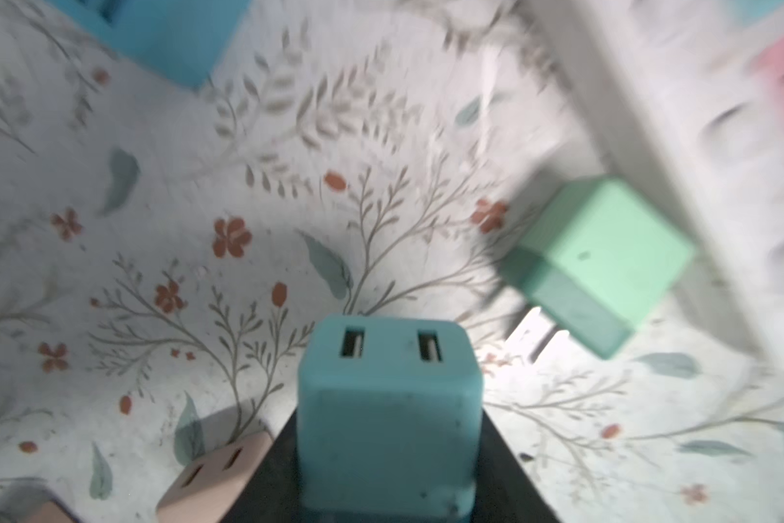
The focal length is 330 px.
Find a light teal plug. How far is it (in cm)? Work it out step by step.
Position in the image: (600, 258)
Opposite edges: (550, 317), (645, 201)
Span in pixels = √((645 − 550)² + (317 − 201)²) = 150 px
True span ≈ 4.5 cm
Distance = focal length × true span / span in pixels = 330 × 4.5 / 150 = 9.9 cm
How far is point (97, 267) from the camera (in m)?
0.137
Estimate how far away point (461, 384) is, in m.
0.067
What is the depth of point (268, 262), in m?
0.135
